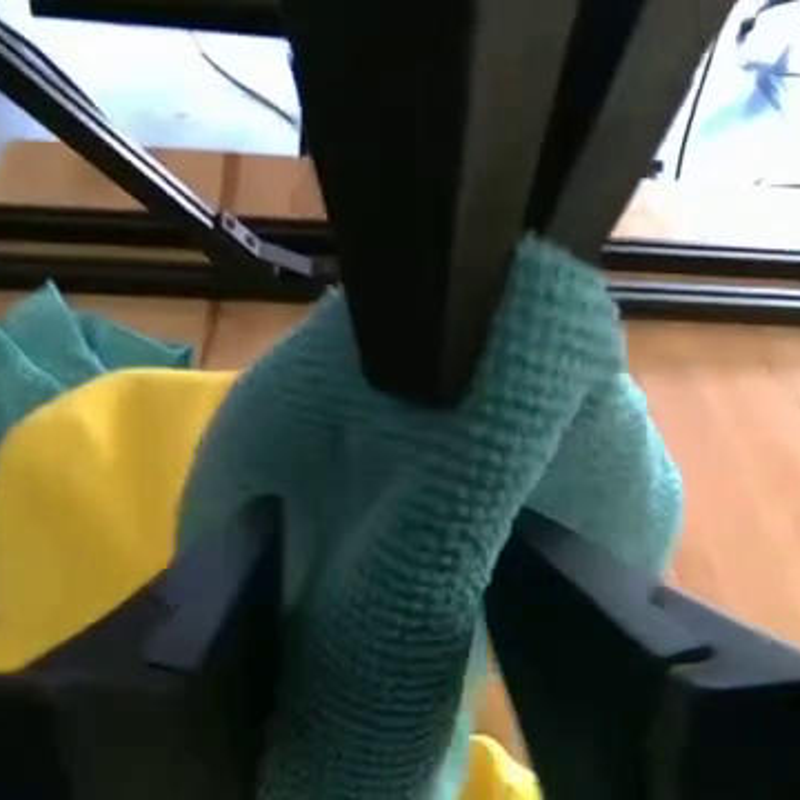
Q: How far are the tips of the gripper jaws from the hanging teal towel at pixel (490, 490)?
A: Around 3.6 cm
